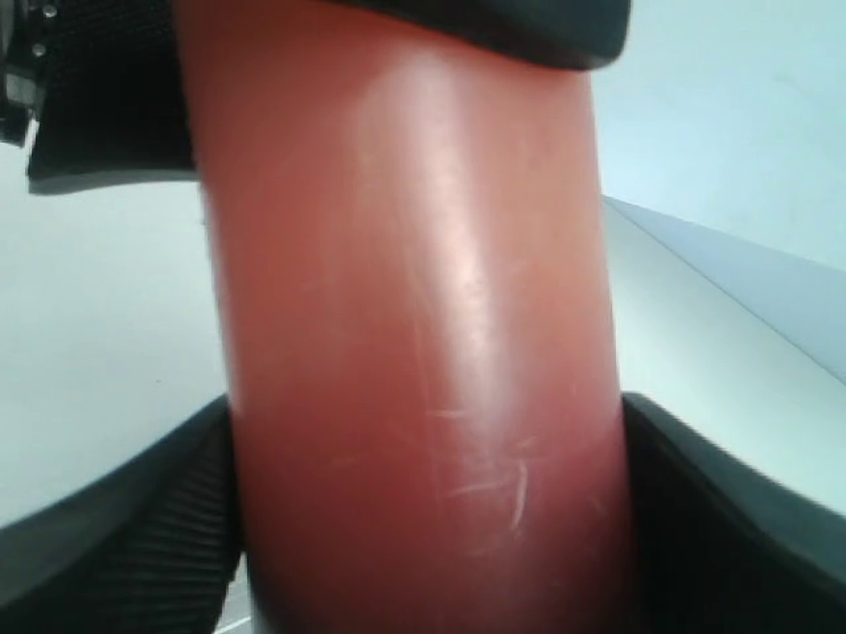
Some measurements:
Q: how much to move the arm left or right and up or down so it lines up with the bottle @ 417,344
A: Left: 0.2 cm, up: 3.7 cm.
